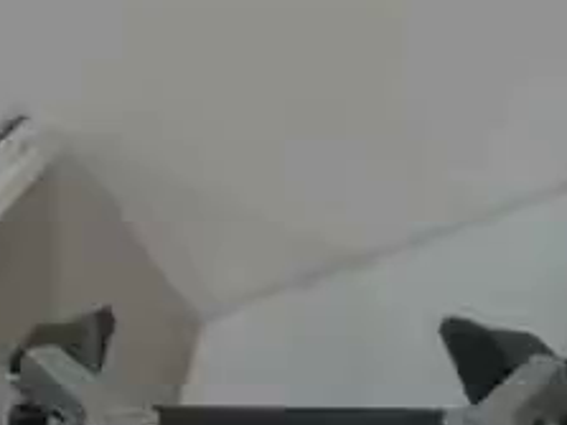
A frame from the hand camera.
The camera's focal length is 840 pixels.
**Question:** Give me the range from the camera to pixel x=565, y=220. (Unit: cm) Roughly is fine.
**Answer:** about 66 centimeters

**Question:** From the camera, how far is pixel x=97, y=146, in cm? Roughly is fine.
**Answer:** about 73 centimeters

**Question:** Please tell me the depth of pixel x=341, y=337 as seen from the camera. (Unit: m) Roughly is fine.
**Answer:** about 0.66 meters

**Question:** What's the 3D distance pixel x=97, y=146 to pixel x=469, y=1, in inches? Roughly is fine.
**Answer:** about 13 inches

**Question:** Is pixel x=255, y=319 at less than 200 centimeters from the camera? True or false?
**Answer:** true

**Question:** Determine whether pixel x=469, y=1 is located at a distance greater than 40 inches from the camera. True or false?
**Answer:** false

